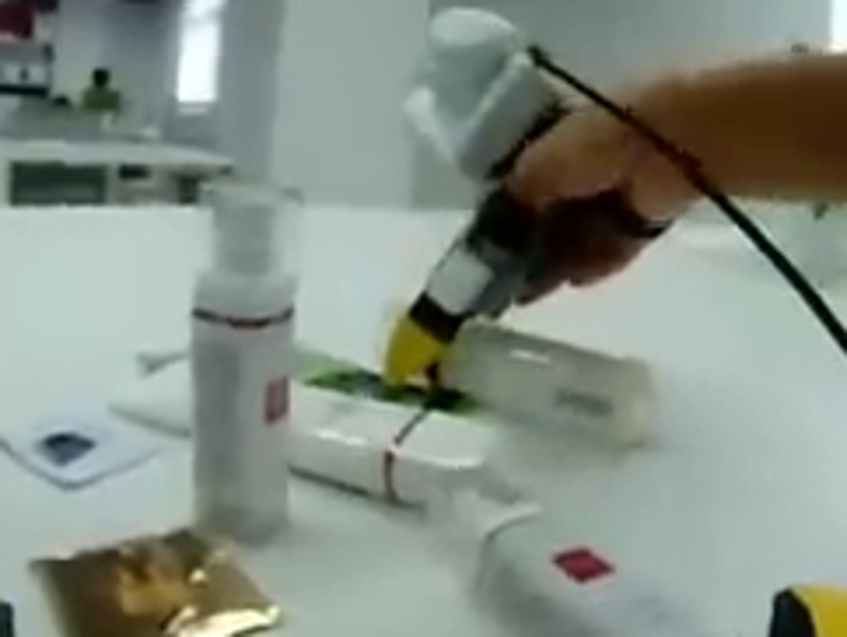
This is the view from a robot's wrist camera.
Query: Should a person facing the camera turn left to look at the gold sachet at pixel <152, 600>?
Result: no
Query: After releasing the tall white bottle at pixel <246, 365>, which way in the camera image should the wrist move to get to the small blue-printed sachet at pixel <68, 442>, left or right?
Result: left
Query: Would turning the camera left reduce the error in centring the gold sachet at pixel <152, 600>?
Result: yes
